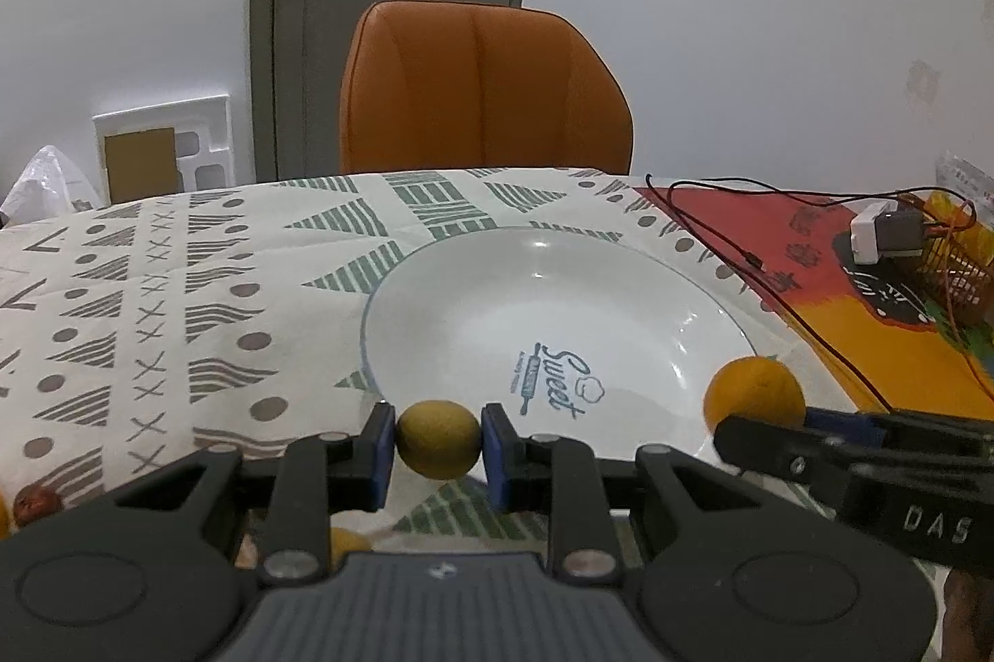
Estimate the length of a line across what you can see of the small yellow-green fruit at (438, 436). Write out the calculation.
Real span ≈ 2.2 cm
Endpoints: (438, 400), (438, 480)
Apparent span = 480 − 400 = 80 px
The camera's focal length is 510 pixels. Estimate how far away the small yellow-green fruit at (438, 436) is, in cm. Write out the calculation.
Depth = focal length × real span ÷ apparent span = 510 × 2.2 ÷ 80 = 14.0 cm
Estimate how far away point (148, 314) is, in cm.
27.3
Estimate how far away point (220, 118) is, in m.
1.43
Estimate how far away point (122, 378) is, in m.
0.23
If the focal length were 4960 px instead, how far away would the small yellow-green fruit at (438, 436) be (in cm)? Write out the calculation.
Depth = focal length × real span ÷ apparent span = 4960 × 2.2 ÷ 80 = 136.4 cm
